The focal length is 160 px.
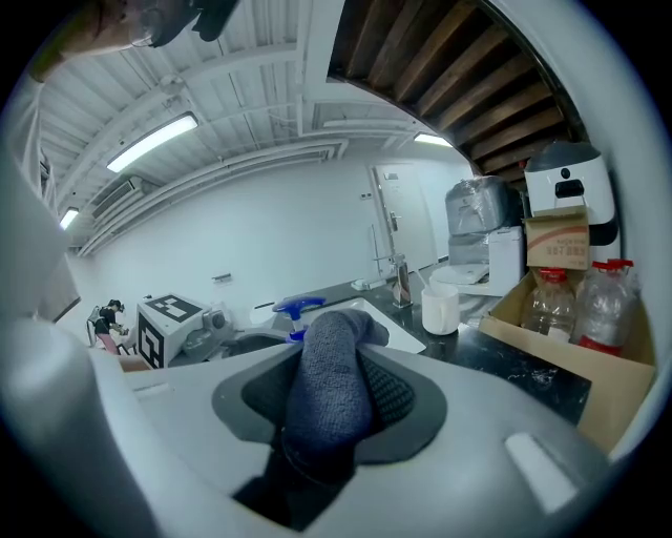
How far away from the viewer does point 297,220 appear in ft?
7.706

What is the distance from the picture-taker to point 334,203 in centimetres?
243.3

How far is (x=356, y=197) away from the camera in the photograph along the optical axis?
2487mm

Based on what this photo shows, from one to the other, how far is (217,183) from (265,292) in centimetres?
188.5

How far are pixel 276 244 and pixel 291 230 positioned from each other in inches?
11.99

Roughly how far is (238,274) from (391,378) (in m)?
2.629

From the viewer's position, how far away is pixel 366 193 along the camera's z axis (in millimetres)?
2515

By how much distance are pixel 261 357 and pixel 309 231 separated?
2407 millimetres

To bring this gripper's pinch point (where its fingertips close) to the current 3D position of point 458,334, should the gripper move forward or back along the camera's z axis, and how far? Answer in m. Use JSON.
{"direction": "forward", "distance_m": 0.170}

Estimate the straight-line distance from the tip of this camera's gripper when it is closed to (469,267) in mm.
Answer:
1257

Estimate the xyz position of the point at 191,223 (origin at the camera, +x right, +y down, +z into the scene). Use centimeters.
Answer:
(-230.1, -68.0, 203.6)

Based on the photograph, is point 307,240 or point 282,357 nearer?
point 282,357

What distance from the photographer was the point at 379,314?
0.523m

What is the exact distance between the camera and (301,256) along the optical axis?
2388 millimetres

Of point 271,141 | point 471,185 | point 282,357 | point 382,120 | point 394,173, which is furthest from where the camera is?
point 394,173

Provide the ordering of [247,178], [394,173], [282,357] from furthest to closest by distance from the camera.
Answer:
1. [394,173]
2. [247,178]
3. [282,357]

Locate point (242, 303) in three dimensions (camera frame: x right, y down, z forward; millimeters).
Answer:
(-1426, 600, 2259)

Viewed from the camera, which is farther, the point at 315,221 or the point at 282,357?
the point at 315,221

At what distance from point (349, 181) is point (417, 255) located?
1.807 metres

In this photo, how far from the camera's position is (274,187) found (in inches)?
88.67

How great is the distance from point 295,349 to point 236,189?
2.828 m

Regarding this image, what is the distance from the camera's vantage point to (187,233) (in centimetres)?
203.4

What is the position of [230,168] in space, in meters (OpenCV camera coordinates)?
(-1.467, -1.383, 1.837)

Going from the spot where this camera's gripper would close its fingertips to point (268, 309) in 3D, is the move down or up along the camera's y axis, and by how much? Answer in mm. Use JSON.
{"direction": "down", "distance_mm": 538}

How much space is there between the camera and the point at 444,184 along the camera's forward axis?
9.126 feet

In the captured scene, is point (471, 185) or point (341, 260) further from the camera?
point (341, 260)

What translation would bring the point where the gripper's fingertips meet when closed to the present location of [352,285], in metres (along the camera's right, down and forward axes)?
(0.114, 0.058, 0.754)
